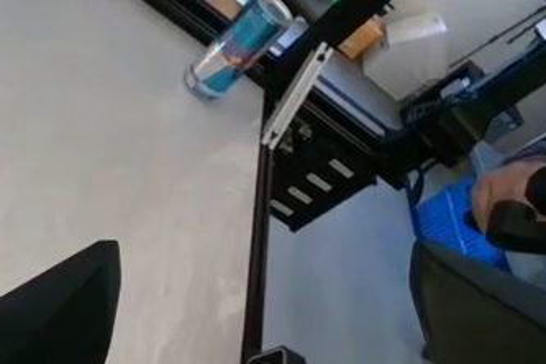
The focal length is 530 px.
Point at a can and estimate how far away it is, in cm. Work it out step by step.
Position in the image: (263, 22)
Opposite edges: (193, 92), (281, 1)
Size in the image = sqrt((281 - 193)**2 + (92 - 1)**2) = 127 px
Physical size ~ 14.2 cm
Depth = focal length * physical size / size in the image = 530 * 14.2 / 127 = 59.3 cm
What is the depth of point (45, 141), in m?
0.454
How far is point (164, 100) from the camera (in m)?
0.588
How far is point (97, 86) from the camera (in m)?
0.533
